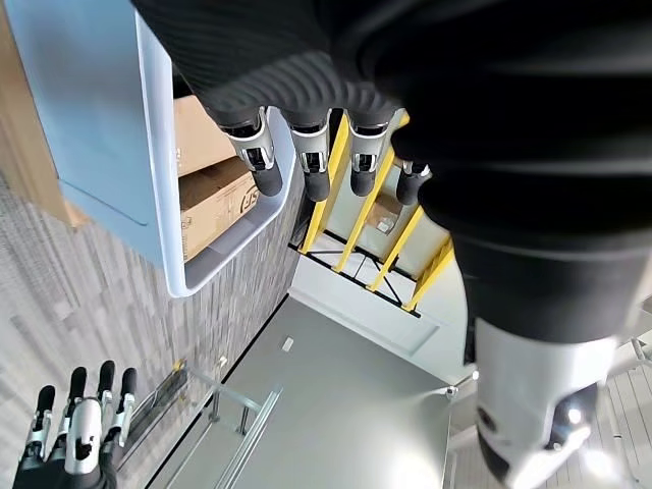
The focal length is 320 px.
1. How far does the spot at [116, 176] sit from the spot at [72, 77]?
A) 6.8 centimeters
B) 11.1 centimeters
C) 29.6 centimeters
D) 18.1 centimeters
B)
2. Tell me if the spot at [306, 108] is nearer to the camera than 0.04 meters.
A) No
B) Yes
A)
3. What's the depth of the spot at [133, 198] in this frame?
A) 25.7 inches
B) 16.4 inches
B)
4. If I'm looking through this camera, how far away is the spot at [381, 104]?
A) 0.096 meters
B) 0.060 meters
A)
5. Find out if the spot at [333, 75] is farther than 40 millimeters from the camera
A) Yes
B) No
A)
